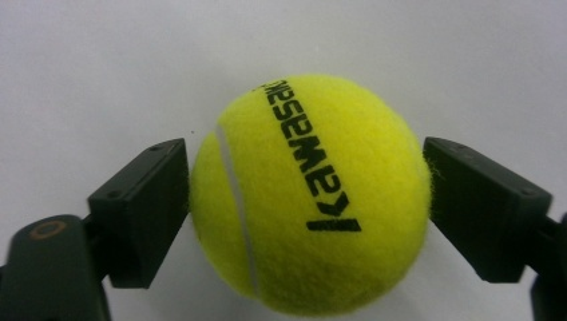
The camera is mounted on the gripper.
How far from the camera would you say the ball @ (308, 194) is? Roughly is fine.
0.07 metres.
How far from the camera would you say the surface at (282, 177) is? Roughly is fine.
0.07 metres.
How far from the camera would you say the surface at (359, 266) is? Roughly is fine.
0.06 metres.
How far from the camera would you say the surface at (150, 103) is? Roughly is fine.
0.12 metres.
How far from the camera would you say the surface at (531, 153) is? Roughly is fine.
0.12 metres.
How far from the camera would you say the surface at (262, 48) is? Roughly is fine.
0.12 metres.
